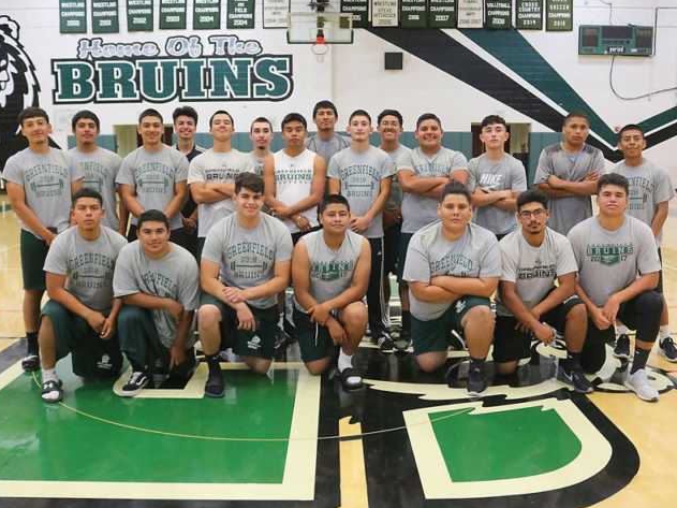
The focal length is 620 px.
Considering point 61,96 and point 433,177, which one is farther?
point 61,96

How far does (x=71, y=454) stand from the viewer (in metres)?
2.87

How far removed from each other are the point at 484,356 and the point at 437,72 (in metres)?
10.9

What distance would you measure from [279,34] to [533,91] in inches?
224

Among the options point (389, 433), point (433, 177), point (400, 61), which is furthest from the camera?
point (400, 61)

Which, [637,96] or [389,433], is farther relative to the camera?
[637,96]

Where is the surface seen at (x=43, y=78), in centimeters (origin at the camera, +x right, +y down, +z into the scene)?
(-649, -385, 1369)

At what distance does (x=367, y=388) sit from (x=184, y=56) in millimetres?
11484

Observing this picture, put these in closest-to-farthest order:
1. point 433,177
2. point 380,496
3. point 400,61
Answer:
point 380,496 < point 433,177 < point 400,61

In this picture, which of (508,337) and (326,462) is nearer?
(326,462)

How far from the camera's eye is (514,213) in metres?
4.41

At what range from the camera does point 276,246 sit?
3741 millimetres

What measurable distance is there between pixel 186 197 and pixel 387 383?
2.02m

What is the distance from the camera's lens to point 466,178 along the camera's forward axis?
435 cm

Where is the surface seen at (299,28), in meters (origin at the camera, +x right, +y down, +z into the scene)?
(-0.80, -4.69, 12.81)

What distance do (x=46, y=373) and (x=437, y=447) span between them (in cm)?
226

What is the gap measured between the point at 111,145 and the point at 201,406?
11376mm

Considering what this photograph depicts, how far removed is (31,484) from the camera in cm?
260

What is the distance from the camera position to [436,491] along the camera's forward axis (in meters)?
2.50

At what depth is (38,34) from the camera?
1355 centimetres

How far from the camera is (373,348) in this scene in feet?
14.4

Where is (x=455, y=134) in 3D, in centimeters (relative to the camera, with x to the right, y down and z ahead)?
(262, -267, 1375)

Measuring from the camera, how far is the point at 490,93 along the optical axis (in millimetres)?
13488
